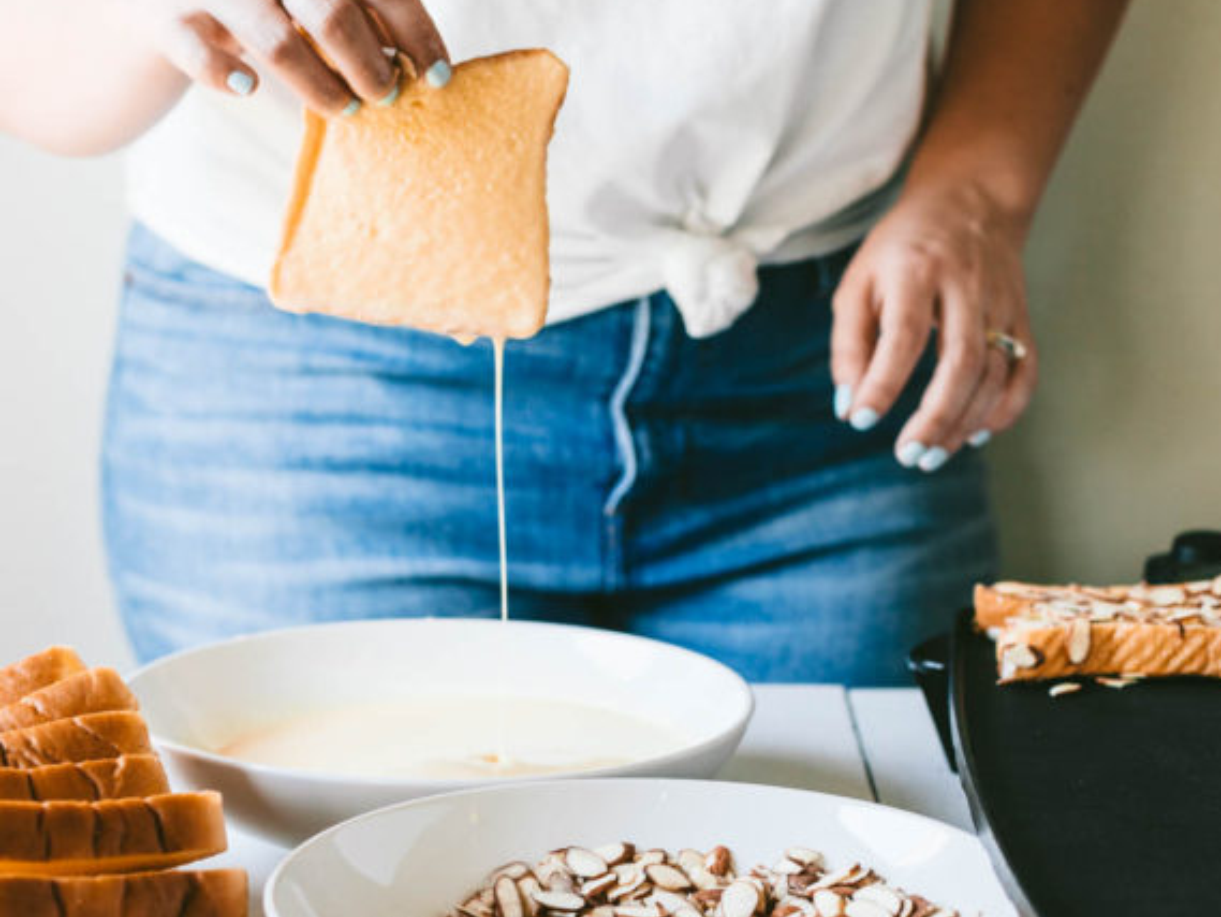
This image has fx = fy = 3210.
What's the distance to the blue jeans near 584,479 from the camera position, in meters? Somewhere near 1.44 meters.
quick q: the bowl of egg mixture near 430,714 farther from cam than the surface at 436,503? no
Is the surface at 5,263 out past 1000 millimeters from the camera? yes
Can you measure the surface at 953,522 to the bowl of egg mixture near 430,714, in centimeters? 40 centimeters
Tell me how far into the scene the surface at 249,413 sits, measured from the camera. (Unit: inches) Roughly 57 inches from the viewpoint.
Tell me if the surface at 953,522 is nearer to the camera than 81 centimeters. no
